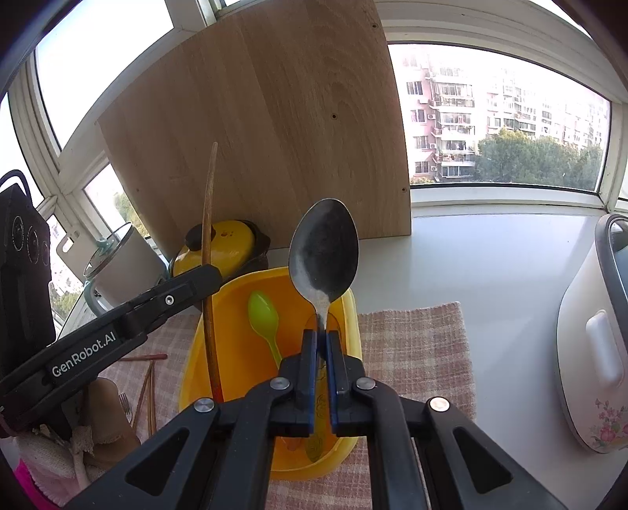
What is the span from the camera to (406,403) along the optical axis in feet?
0.24

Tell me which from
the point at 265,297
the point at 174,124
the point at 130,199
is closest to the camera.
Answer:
the point at 265,297

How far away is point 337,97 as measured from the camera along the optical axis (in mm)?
247

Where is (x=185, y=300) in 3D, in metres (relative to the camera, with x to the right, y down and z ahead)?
(-0.073, 0.015, 0.121)

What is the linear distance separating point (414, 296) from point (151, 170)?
496mm

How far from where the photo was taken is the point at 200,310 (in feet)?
1.24

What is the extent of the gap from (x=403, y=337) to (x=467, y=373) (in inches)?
3.52

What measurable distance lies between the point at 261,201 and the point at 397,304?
0.857 ft

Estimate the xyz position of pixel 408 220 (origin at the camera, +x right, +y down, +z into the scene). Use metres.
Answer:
(0.148, -0.084, 0.361)

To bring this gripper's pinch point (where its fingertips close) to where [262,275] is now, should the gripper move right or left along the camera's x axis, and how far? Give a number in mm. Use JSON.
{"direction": "left", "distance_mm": 43}

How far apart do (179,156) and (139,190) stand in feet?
0.48

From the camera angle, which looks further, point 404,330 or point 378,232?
point 378,232

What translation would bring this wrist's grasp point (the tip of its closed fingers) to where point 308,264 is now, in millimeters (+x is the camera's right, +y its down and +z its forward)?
(-5, -41, 8)

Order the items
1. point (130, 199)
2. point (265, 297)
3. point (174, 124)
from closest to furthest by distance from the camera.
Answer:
point (265, 297) → point (174, 124) → point (130, 199)

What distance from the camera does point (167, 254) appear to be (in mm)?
504

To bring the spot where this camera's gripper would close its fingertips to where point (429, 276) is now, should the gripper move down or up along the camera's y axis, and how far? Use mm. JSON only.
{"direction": "up", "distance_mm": 31}

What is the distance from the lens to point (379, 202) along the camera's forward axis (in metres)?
0.35

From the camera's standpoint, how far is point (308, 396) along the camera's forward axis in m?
0.07

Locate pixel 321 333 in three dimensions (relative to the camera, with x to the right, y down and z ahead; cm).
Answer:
(0.3, 3.2, 12.4)

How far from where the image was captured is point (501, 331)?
22.7 centimetres

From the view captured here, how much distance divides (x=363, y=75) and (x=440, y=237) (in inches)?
10.81

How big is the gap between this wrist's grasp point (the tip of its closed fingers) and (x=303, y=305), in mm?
69

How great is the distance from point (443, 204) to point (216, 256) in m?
0.40

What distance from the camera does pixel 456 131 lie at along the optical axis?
0.32 m

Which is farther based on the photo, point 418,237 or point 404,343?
point 418,237

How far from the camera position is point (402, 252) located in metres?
0.36
